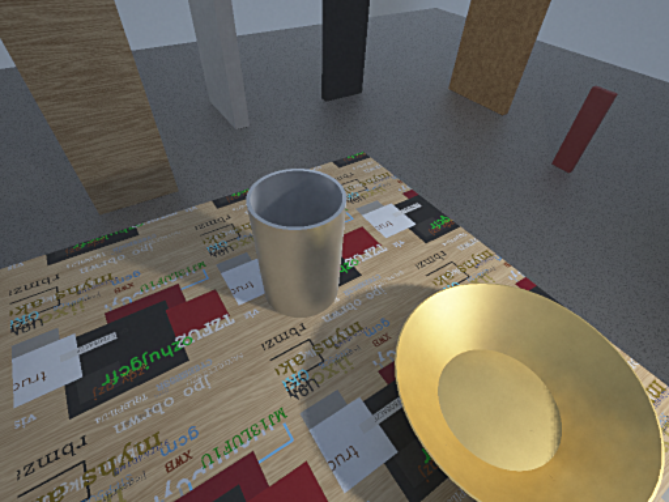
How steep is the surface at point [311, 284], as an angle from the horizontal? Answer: 89 degrees
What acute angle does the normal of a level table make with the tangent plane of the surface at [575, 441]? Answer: 44 degrees
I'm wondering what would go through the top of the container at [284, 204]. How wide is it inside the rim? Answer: 10.4 cm
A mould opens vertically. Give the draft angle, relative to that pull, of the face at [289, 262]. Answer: 1 degree
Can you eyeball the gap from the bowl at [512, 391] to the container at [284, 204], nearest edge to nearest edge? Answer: 10.6 cm
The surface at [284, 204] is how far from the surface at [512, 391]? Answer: 36.2 cm
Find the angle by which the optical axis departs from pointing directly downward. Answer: 44 degrees
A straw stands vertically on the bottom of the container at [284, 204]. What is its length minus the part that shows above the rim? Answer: 16.0 cm
